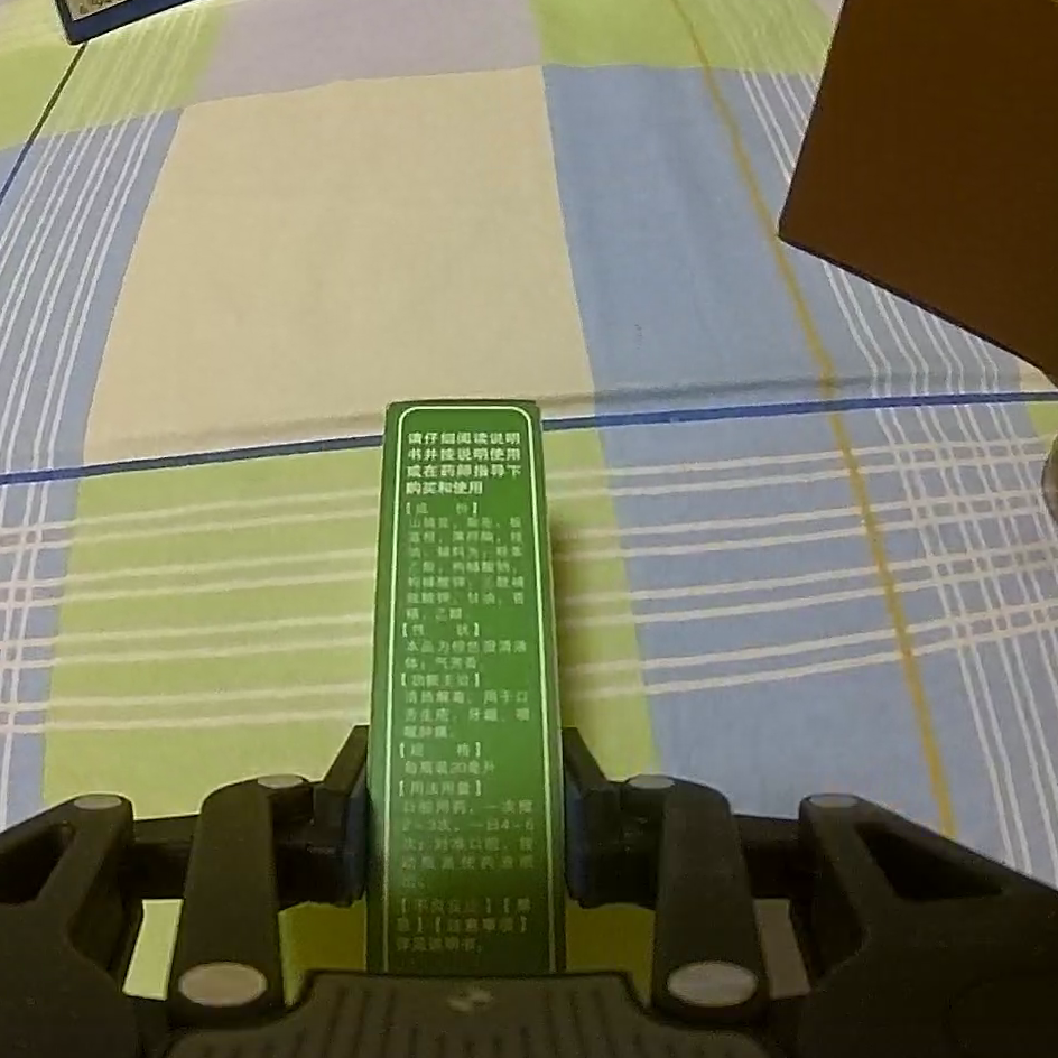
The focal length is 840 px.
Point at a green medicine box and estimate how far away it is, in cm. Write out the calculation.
Location: (463, 641)
Edges: (371, 687), (558, 687)
Apparent size = 558 - 371 = 187 px
Real size ≈ 3.0 cm
Distance from the camera = focal length × real size / apparent size = 840 × 3.0 / 187 = 13.5 cm
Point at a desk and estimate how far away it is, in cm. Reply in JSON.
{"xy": [266, 280], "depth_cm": 24.8}
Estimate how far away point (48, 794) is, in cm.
17.9
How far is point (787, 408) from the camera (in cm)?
22.3
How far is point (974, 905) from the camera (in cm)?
6.4
